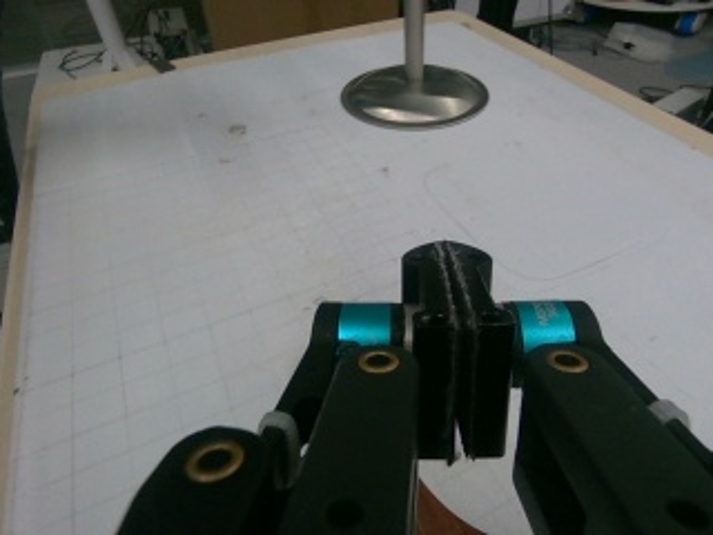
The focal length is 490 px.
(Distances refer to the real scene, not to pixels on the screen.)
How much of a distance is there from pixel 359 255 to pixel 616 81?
216.9cm

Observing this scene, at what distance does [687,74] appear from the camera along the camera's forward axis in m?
2.003

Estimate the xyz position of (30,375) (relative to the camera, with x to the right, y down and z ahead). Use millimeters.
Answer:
(-171, 57, 265)

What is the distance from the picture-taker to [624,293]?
26.1cm

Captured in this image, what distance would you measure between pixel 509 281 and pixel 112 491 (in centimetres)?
22.1

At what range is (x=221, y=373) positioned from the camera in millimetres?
250

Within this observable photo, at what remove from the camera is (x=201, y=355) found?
0.852 ft

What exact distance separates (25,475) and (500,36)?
2.119ft

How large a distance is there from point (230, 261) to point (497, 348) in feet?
0.844

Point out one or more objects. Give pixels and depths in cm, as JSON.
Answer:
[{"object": "spoon", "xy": [433, 513], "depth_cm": 18.5}]

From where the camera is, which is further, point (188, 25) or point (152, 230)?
point (188, 25)

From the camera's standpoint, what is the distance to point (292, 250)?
0.316m

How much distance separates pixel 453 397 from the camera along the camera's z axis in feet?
0.265

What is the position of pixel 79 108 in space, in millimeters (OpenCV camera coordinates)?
(-280, -162, 509)

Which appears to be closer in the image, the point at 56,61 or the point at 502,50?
the point at 502,50

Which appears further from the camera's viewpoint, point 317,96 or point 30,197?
point 317,96

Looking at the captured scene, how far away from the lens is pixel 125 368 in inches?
10.23

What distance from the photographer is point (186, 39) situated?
2082mm
